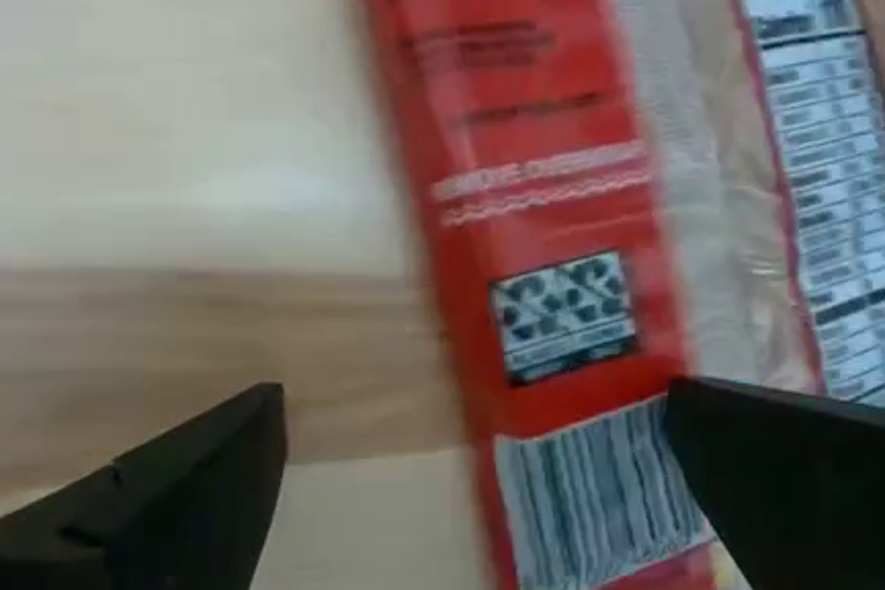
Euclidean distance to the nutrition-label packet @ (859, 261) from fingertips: 0.085 meters
